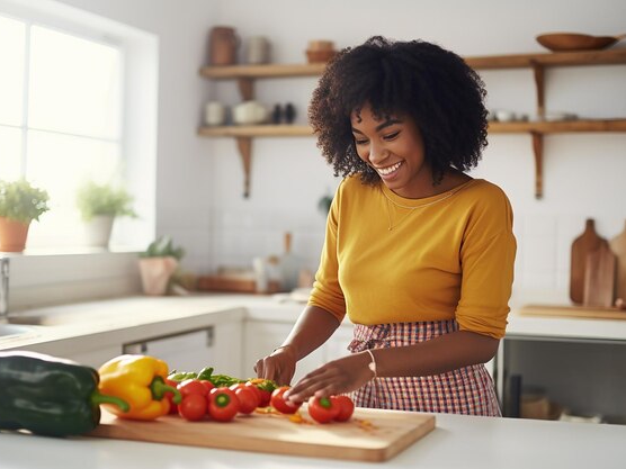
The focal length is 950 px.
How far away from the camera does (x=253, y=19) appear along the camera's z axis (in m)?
4.59

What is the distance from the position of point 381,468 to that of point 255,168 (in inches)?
128

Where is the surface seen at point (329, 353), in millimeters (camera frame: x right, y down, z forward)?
(63, 458, 3633)

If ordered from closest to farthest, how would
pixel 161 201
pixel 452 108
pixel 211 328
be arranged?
pixel 452 108 < pixel 211 328 < pixel 161 201

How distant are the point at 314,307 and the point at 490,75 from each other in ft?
7.28

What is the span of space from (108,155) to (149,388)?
2.70 metres

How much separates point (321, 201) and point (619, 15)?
4.98 ft

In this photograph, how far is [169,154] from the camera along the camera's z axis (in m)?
4.34

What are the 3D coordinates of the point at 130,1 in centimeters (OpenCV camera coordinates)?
(-77, -99, 401)

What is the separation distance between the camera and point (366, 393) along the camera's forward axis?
7.04 feet

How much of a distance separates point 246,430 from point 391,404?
0.57 meters

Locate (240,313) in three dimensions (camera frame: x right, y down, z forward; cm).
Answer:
(-29, 31, 377)

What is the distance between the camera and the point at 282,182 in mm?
4552

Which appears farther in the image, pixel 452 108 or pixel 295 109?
pixel 295 109

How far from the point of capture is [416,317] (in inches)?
81.2

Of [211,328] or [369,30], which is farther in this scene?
[369,30]

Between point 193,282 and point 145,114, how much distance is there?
80cm

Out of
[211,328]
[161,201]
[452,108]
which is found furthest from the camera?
[161,201]

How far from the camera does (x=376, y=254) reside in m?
2.09

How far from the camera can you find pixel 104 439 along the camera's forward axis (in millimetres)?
1643

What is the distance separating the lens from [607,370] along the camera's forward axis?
154 inches

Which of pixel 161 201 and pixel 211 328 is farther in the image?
pixel 161 201

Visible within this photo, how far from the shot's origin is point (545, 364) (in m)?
3.85
